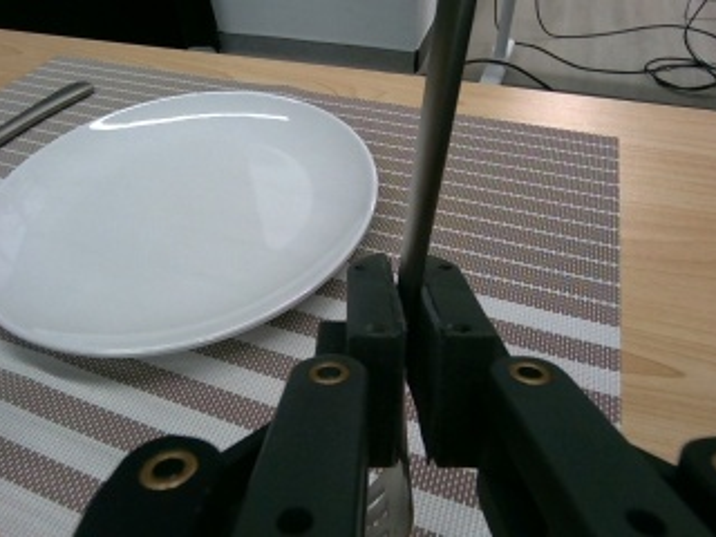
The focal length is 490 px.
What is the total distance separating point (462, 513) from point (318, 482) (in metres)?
0.127

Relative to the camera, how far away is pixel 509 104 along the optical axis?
1.086 ft

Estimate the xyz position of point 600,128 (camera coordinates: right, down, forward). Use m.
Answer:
(0.154, -0.089, 0.308)

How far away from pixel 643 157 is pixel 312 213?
0.651 ft

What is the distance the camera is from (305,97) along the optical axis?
0.347 metres

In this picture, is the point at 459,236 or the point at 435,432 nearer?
the point at 435,432

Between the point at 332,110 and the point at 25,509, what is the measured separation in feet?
0.891

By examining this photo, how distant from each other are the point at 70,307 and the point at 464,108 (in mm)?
262

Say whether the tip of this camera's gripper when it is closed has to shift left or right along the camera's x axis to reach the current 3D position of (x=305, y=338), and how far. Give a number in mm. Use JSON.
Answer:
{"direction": "left", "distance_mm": 31}

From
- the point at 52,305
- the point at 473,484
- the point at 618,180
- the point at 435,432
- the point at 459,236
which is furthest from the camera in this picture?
the point at 618,180

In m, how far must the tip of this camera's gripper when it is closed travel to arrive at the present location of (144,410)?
0.127

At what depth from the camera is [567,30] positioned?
189.0 centimetres

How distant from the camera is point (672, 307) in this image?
212 millimetres

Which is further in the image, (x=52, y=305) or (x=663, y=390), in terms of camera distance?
(x=52, y=305)

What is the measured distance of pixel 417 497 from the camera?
16.3 centimetres

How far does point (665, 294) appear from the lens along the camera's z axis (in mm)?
217

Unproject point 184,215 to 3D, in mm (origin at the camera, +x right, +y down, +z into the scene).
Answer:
(-92, -28, 257)

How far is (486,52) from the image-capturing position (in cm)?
174.6

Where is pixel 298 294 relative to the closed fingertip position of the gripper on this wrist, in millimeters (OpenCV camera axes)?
(-33, 4, 88)

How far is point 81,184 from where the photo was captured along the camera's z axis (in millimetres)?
274

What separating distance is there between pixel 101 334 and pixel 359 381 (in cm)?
16.2

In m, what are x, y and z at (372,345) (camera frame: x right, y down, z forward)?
(0.002, 0.012, 0.076)

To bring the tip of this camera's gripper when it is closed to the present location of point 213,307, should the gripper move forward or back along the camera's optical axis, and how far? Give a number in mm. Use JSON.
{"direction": "forward", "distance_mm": 99}

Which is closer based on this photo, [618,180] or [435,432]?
[435,432]

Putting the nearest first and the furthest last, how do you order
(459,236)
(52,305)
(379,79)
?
(52,305) → (459,236) → (379,79)

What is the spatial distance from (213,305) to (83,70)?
29.7cm

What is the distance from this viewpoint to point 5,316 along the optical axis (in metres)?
0.198
